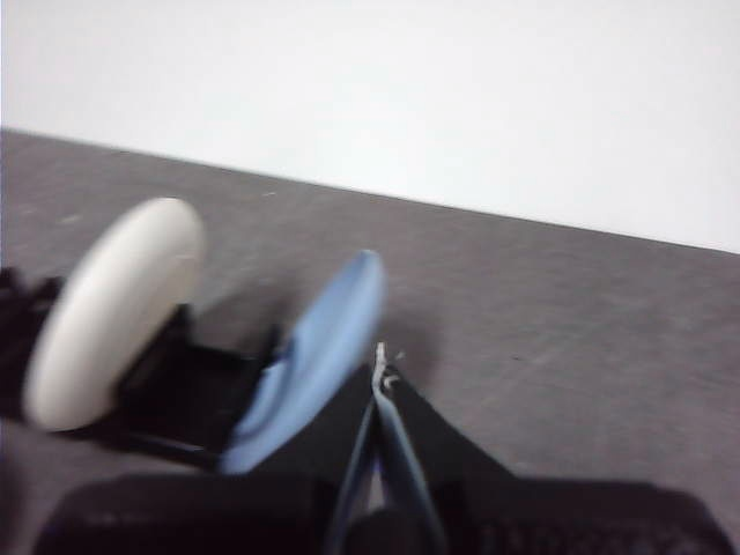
Operator: Would the spot at x=678, y=217 be farther from the viewpoint than the spot at x=337, y=330?
Robot: Yep
Operator: Would the spot at x=47, y=94 be farther from the viewpoint than the spot at x=707, y=268?
Robot: Yep
Operator: What's the camera's distance to the spot at x=205, y=249, in centimeters? No need to be exact.
Robot: 67
Operator: Find the real distance, not the image one, between the spot at x=707, y=268 and the spot at x=337, y=330. (Unit: centimeters) No need to be exact.
Robot: 59
